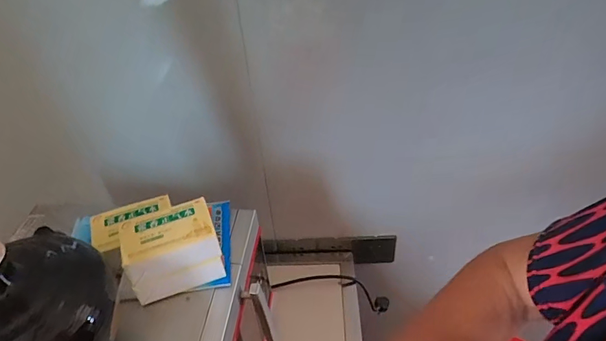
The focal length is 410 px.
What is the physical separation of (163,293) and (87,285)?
0.102 metres

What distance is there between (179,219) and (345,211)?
1.364 feet

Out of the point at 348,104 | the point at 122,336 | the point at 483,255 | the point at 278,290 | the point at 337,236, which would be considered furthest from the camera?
the point at 337,236

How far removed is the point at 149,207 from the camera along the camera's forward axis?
22.05 inches

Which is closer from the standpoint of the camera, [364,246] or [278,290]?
[278,290]

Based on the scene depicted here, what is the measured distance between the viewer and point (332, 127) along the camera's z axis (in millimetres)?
646

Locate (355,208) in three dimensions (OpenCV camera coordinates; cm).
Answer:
(10.4, 7.6, 82.5)

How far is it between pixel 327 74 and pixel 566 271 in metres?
0.343

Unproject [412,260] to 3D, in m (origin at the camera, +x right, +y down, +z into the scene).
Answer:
(0.240, 0.198, 0.912)

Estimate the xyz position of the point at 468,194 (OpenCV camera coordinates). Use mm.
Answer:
(315, 46, 787)

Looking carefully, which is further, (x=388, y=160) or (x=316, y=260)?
(x=316, y=260)

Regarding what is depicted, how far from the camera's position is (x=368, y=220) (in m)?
0.851

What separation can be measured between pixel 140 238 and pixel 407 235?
57.6 centimetres

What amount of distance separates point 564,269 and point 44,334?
0.431m

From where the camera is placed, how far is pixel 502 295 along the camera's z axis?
13.24 inches

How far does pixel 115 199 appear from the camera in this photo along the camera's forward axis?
811 millimetres

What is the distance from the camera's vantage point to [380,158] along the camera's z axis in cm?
71.7

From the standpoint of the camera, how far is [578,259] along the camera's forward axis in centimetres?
28.3

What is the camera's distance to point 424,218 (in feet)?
2.742

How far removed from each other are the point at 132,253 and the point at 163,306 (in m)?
0.085

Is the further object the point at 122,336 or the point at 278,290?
the point at 278,290

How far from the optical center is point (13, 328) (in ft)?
1.162

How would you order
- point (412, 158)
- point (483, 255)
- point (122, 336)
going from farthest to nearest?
point (412, 158) > point (122, 336) > point (483, 255)
